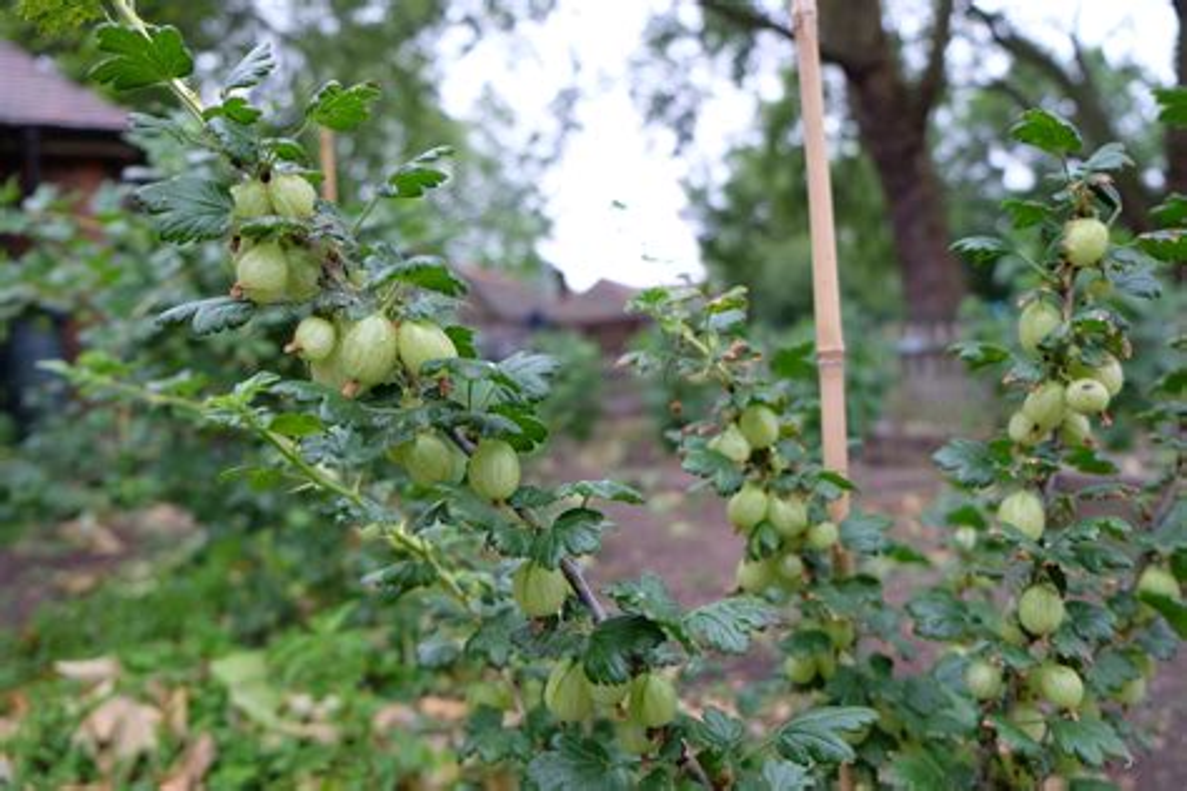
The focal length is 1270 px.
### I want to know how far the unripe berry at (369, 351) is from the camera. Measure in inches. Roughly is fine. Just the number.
16

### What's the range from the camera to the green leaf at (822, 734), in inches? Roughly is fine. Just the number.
17

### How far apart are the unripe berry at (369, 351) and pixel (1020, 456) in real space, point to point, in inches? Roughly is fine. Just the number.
10

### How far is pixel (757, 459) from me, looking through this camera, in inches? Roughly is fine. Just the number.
20

